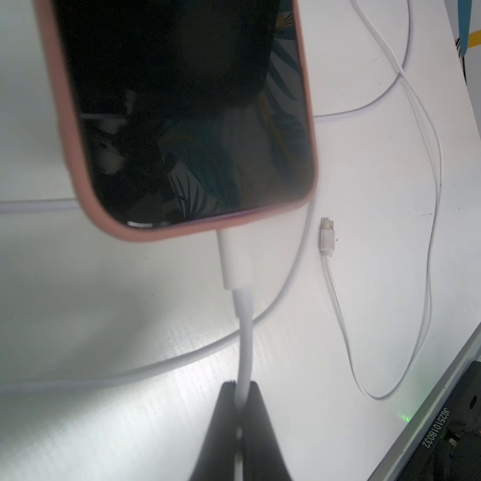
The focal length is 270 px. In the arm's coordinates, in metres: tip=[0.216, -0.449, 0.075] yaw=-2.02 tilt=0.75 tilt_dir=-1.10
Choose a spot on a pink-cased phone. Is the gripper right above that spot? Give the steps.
Pink-cased phone: at (58, 72)
Where the gripper would land: (183, 347)
Gap right in the picture ≈ -0.056 m
Gap up in the picture ≈ 0.079 m
Picture right, in the arm's axes = (cos(yaw), sin(yaw)) = (cos(-2.02), sin(-2.02)) = (-0.434, -0.901)
Picture up, in the arm's axes = (-sin(yaw), cos(yaw)) = (0.901, -0.434)
Move = gap right × picture right + gap up × picture up = -0.056 × (-0.434, -0.901) + 0.079 × (0.901, -0.434) = (0.095, 0.016) m
Target = tip + move = (0.216, -0.449) + (0.095, 0.016) = (0.311, -0.433) m
Distance to move = √(0.095² + 0.016²) = 0.096 m
Lined up (within 0.02 m)? 0.096 ≥ 0.02, so no
